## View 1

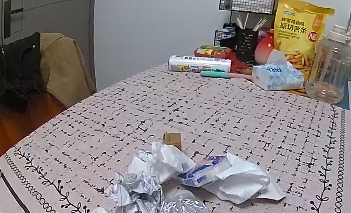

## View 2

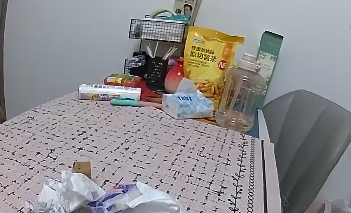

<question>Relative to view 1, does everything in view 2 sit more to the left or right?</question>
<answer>Left</answer>
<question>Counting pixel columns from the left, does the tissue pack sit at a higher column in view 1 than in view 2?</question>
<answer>Yes</answer>
